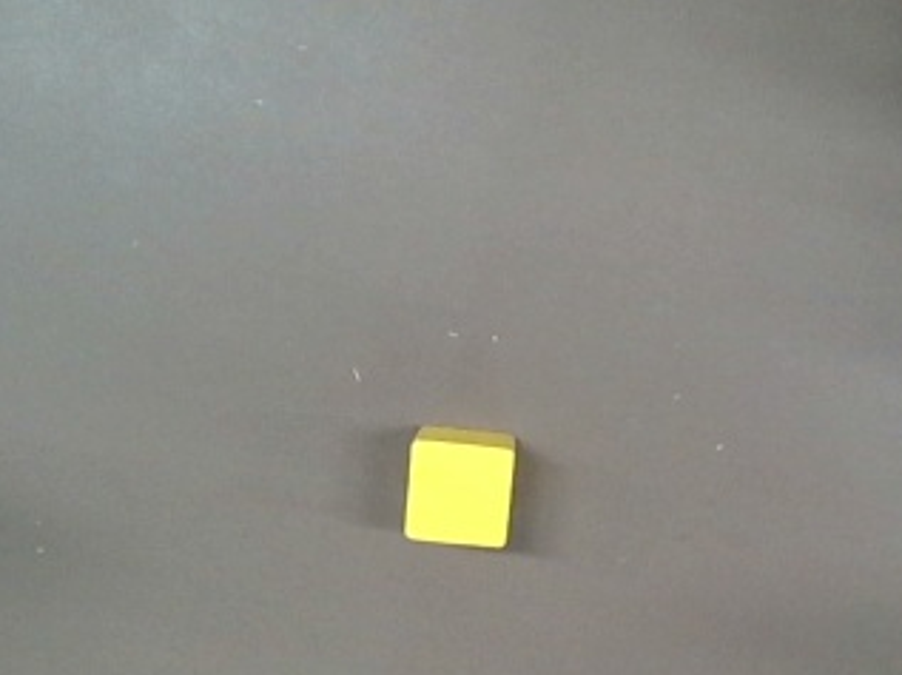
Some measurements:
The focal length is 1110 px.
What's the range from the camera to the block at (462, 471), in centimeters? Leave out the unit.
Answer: 53.2
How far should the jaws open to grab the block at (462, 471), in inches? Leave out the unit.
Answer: 1.9
